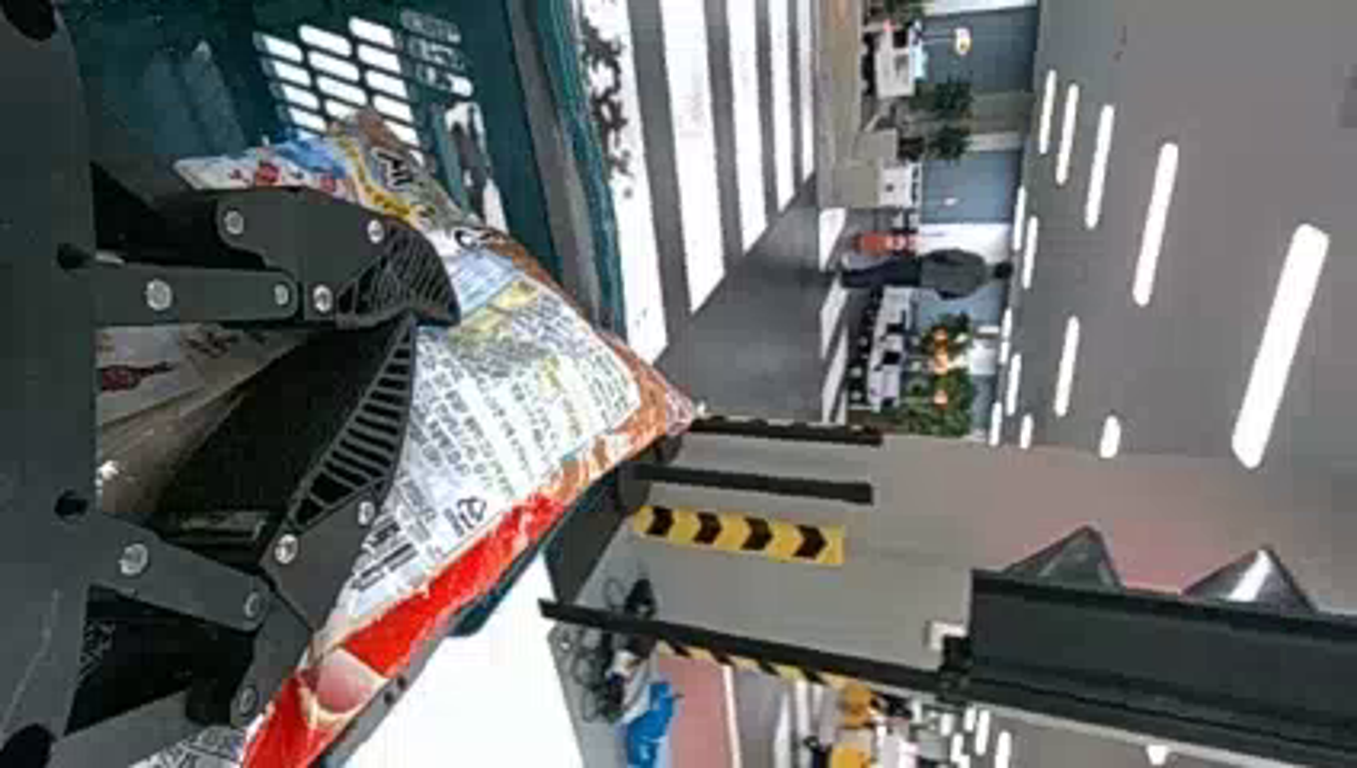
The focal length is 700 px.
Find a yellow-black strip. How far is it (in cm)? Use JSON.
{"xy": [728, 532], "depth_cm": 249.8}
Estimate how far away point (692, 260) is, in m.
3.067
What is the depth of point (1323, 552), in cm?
214.7
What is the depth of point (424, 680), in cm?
44.7
